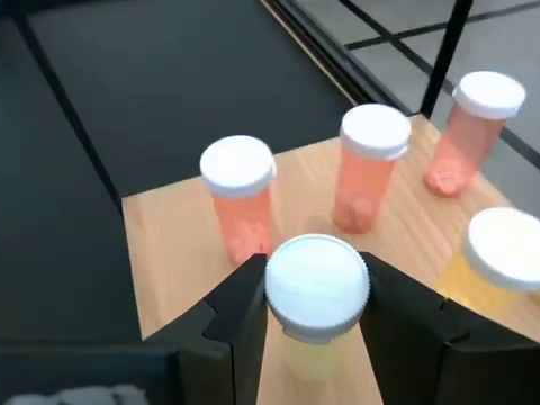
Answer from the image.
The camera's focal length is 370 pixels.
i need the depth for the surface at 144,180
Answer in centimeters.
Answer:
27.5 centimeters
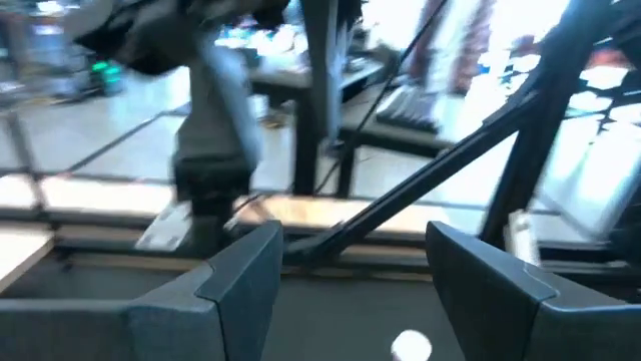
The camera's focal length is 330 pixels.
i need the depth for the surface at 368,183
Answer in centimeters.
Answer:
249.8 centimeters
